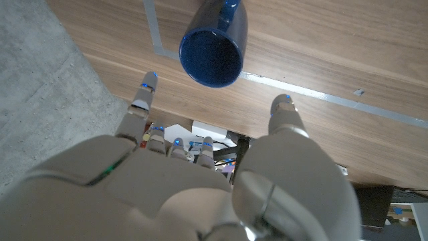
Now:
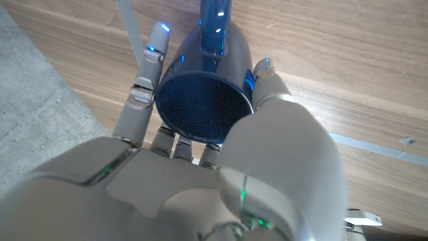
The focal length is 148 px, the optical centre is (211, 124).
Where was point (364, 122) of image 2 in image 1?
[329, 78]
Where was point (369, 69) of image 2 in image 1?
[331, 31]
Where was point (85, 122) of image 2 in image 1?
[95, 87]
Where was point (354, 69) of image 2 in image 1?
[321, 32]
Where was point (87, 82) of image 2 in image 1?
[99, 46]
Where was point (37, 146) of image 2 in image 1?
[59, 105]
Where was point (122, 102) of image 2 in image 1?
[131, 66]
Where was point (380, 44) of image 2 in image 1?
[337, 11]
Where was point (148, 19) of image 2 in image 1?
out of view
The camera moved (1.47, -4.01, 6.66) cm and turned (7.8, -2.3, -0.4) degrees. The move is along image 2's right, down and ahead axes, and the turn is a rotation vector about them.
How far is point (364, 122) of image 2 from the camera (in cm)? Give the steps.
Match in image 1: (329, 78)
Lens distortion: small
Without the rotation = (329, 78) rotated by (-7.8, 2.3, 0.4) degrees = (335, 99)
Parallax in x = 335 - 364 = -29 px
Pixels from centre = 335 - 211 = 124 px
Depth = (focal length × move right - pixels from centre × move ahead) / parallax = (148 × 1.47 - 124 × 6.66) / (-29) = (217.56 - 825.84) / (-29) = -608.28 / (-29) = 21.0 cm
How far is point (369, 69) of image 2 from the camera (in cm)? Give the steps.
Match in image 1: (331, 31)
Lens distortion: small, but non-square pixels can throw off triangulation
Depth ≈ 16.5 cm
